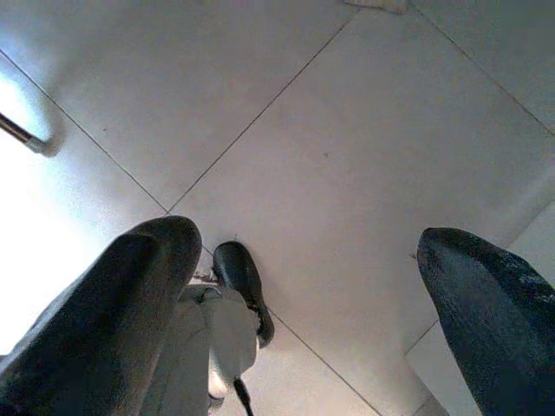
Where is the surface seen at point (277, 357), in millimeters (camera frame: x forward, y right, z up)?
(625, 1, -274)

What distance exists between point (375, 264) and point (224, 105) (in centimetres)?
38.2

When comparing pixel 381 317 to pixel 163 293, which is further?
pixel 381 317

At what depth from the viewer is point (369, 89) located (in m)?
0.604

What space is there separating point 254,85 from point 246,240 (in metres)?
0.271

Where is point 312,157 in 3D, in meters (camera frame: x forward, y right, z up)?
(0.607, 0.060, 0.081)

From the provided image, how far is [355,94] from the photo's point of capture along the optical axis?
0.604 metres

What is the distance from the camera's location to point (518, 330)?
0.062m

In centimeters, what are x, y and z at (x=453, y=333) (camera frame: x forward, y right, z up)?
(8.2, 4.1, -3.0)

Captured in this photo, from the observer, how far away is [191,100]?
609 mm

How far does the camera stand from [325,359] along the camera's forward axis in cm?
61.8

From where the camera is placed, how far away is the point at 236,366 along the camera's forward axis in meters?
0.296

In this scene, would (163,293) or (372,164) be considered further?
(372,164)

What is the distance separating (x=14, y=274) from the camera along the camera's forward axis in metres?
0.620

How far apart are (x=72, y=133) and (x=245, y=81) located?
317mm

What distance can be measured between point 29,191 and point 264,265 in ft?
1.439

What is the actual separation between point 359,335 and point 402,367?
0.093 meters

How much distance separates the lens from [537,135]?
0.596m

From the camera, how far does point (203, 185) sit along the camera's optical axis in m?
0.612

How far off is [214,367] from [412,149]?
489 mm
